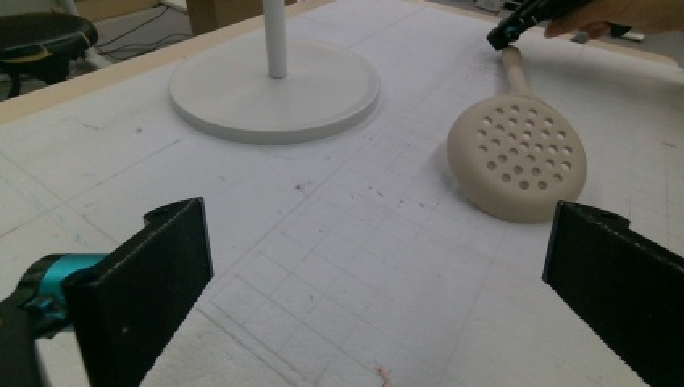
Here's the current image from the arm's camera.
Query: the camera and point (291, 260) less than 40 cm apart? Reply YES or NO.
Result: YES
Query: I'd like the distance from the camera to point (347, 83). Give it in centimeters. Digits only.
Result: 35.6
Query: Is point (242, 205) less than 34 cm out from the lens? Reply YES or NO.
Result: YES
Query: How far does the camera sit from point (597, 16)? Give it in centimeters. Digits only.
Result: 37.6
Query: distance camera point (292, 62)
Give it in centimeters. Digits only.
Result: 38.3
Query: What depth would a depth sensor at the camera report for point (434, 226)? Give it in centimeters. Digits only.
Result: 23.6
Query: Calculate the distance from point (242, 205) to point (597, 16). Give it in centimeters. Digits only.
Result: 42.0
